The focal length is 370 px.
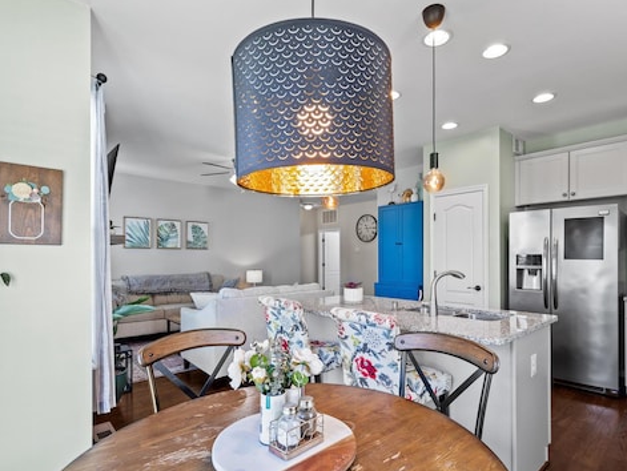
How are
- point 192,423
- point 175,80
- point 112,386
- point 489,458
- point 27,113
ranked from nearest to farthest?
point 489,458 → point 192,423 → point 27,113 → point 112,386 → point 175,80

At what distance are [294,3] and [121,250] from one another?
565 cm

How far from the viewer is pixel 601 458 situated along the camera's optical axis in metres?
2.23

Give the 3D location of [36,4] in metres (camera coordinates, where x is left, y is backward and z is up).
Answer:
(1.43, -2.02, 1.19)

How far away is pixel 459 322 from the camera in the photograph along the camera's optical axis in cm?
217

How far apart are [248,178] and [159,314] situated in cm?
521

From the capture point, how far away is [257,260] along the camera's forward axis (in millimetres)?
8155

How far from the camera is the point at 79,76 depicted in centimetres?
211

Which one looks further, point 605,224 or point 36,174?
point 605,224

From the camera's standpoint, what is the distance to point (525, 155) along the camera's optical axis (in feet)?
13.4

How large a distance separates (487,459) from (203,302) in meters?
3.57

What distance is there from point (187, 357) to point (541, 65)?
4278mm

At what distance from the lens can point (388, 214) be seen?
5.43 m

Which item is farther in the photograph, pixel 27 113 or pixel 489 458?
pixel 27 113

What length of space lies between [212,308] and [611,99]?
4.16m

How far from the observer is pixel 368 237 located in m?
7.82

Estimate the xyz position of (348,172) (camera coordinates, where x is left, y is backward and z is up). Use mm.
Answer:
(-130, -1343, 229)

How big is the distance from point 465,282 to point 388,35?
2.83 metres

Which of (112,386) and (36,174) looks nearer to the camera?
(36,174)

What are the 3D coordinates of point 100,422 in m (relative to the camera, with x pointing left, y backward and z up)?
(1.68, -2.93, -1.48)

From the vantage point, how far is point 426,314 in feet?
8.38

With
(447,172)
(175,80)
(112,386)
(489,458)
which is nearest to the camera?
(489,458)

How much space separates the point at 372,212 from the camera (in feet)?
25.6
